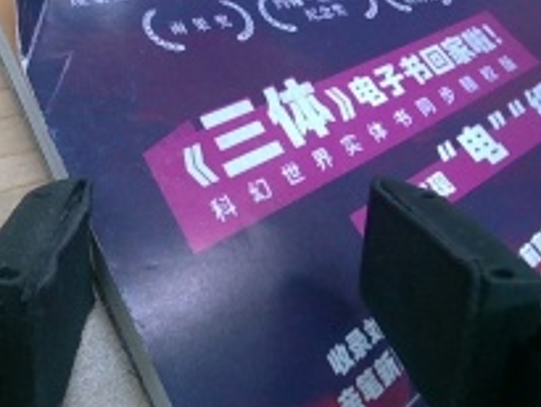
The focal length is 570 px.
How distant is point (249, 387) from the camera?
0.098 meters

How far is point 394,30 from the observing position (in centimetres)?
16.6

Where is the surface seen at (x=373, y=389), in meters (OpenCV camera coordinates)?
(0.018, 0.033, 0.107)

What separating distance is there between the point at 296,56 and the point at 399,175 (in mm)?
38

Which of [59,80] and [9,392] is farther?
[59,80]

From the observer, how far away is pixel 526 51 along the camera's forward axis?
184mm

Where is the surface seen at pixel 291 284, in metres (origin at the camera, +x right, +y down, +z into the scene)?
(0.003, 0.015, 0.111)

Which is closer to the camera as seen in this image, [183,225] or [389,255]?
[389,255]

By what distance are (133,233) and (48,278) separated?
36 mm

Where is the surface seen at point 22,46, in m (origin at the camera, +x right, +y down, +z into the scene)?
(-0.052, -0.033, 0.112)

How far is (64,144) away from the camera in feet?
0.346

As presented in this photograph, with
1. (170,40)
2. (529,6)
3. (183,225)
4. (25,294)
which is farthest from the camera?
(529,6)

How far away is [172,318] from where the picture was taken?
0.098 m

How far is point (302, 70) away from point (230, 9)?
0.079ft

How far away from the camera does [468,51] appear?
173mm

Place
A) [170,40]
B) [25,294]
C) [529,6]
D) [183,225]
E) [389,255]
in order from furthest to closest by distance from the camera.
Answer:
[529,6] > [170,40] > [183,225] > [389,255] > [25,294]

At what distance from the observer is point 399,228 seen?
0.271 feet

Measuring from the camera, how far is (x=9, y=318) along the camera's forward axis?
2.44 inches

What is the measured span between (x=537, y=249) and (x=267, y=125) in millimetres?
66

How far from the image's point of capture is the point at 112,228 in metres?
0.101

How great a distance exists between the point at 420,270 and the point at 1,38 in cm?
9.7

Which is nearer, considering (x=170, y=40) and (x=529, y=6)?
(x=170, y=40)

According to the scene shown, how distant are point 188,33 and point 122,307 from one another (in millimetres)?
70
